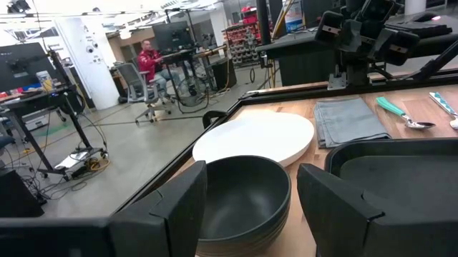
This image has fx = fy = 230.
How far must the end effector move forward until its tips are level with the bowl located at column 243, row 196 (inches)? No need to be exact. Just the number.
7
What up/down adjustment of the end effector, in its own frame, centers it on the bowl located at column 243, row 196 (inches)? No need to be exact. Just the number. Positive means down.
5
